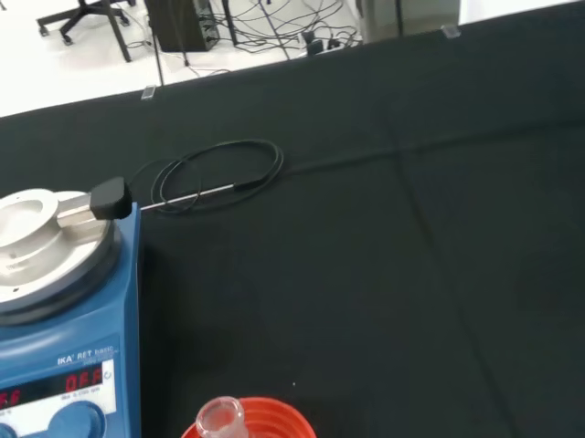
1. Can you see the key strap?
no
2. If I'm looking through this camera, how far away is the dark cabinet? Answer NOT_FOUND if you can't see it.
272.8 centimetres
